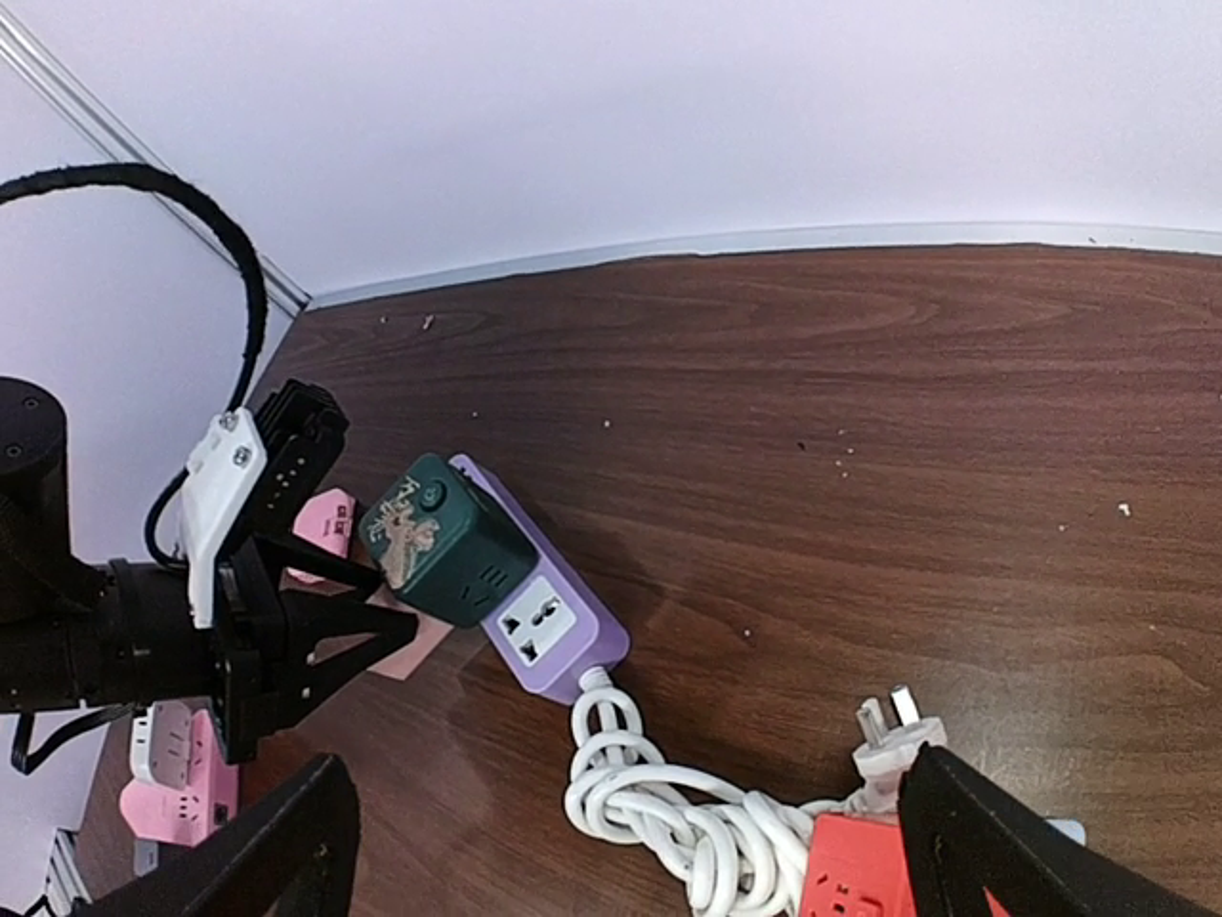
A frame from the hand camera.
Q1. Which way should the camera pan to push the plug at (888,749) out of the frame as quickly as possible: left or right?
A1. left

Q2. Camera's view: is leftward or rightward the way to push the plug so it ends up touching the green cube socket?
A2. leftward

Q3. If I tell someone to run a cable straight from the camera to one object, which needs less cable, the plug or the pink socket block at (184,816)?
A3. the plug

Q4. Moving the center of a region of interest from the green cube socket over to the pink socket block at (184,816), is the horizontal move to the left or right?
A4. left

